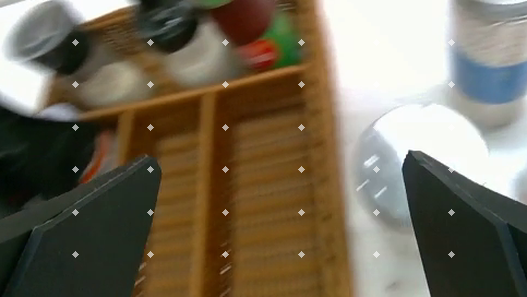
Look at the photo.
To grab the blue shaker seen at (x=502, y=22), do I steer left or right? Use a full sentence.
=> Aligning the TCP with the blue shaker seen at (x=502, y=22) requires a shift to the right.
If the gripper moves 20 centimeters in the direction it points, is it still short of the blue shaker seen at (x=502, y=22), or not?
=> no
